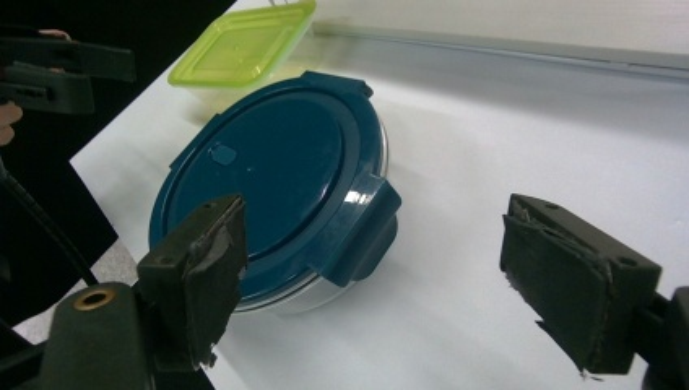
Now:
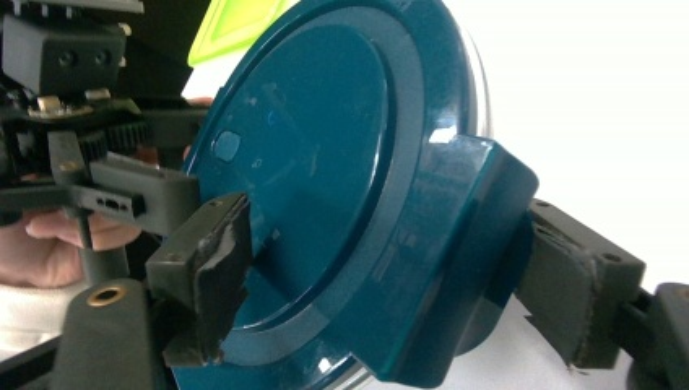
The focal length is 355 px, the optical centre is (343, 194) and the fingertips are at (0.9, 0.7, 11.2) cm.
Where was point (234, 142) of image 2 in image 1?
[231, 153]
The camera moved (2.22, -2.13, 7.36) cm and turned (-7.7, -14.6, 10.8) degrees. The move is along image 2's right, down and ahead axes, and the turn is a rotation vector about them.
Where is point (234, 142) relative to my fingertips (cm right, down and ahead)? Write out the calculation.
Match in image 1: (231, 153)
Lens distortion: small
Without the rotation = (231, 153) rotated by (7.7, 14.6, -10.8) degrees = (313, 120)
Parallax in x = 313 - 234 = 79 px
Pixels from centre = 313 - 343 = -30 px
Depth = (focal length × move right - pixels from centre × move ahead) / parallax = (355 × 2.22 - (-30) × 7.36) / 79 = (788.1 - (-220.8)) / 79 = 1008.9 / 79 = 12.8 cm
Right of the camera = (x - centre x) × depth / focal length = (234 - 343) × 12.8 / 355 = -3.9 cm
Down from the camera = (y - centre y) × depth / focal length = (142 - 194) × 12.8 / 355 = -1.9 cm
Offset = (right, down, depth) - fingertips = (-3.9, -1.9, 12.8) - (0.9, 0.7, 11.2) = (-4.8, -2.6, 1.6) cm
Between the fingers? no
